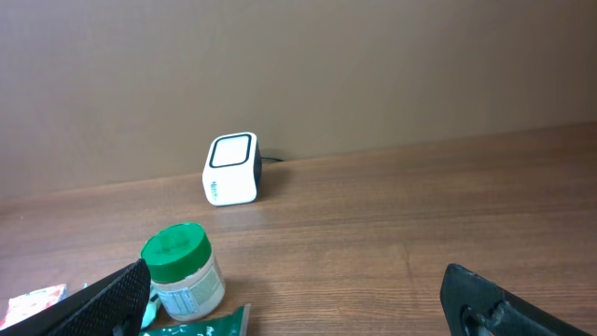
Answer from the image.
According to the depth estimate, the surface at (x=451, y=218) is 385 mm from the camera.
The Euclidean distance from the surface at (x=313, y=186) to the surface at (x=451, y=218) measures 223 mm.
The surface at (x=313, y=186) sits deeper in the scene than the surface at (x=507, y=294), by 456 mm.
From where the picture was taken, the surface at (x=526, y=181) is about 427 mm away.
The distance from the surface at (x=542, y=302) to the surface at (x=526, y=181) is 221 mm.
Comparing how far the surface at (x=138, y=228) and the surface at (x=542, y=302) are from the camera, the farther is the surface at (x=138, y=228).
